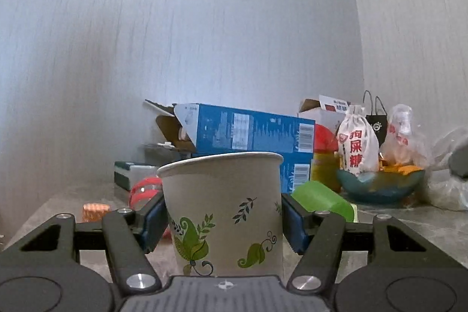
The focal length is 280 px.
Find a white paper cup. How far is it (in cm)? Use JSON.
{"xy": [223, 200], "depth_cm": 11.7}
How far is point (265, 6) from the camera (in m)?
0.981
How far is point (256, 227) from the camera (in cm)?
11.9
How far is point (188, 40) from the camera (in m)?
0.862
